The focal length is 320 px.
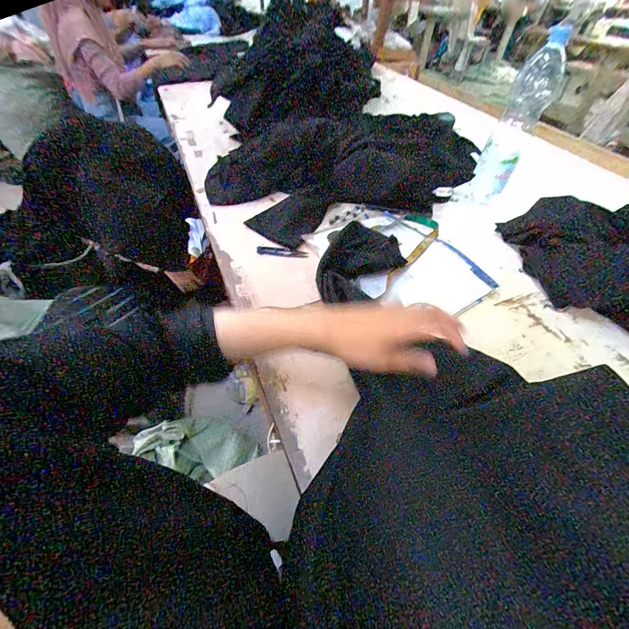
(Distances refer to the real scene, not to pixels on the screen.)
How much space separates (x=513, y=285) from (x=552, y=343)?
140 mm

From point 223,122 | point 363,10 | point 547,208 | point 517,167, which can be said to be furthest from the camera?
point 363,10

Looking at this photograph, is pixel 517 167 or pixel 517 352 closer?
pixel 517 352

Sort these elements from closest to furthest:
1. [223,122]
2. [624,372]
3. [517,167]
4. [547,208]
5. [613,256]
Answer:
[624,372] → [613,256] → [547,208] → [517,167] → [223,122]

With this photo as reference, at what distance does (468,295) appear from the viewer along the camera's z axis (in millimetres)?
590

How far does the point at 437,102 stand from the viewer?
140.0cm

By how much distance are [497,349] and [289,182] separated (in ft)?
2.140

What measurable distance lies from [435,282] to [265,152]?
19.97 inches

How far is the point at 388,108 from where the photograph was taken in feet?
4.233

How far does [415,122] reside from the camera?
0.948m

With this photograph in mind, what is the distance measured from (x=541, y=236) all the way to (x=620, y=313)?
0.197 m

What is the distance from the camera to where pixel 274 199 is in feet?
2.587

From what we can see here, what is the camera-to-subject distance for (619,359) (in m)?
0.507

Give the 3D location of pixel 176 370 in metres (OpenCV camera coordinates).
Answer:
(-0.167, 0.068, 0.387)

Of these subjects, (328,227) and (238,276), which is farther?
(328,227)

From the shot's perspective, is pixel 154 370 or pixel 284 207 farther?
pixel 284 207

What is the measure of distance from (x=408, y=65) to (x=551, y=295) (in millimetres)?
1650

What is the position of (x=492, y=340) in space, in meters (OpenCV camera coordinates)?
(0.292, 0.042, 0.524)

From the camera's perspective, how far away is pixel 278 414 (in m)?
0.441

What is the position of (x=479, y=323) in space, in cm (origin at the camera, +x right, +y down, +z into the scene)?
(28.2, 1.6, 54.7)

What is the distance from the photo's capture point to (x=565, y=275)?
23.29 inches

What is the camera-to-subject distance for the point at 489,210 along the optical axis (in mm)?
769

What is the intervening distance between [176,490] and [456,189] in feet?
2.789
